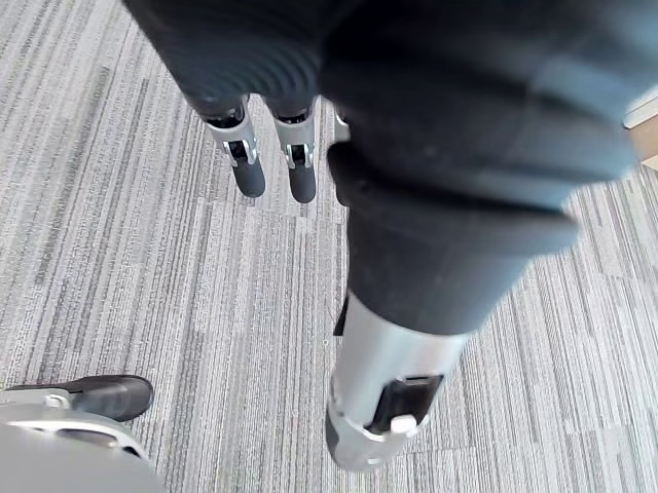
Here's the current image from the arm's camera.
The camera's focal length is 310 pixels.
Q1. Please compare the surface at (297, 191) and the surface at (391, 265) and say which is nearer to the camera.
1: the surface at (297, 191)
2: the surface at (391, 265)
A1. 2

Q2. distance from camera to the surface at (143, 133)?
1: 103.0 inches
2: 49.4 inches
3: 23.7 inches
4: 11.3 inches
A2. 3

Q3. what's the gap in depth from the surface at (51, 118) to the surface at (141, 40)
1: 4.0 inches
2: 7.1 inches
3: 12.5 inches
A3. 1

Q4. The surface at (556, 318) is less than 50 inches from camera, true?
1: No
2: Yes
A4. 2

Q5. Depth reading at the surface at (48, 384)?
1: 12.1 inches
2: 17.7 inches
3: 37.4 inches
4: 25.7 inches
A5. 2

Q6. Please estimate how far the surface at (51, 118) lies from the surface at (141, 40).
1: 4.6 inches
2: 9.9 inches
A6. 2

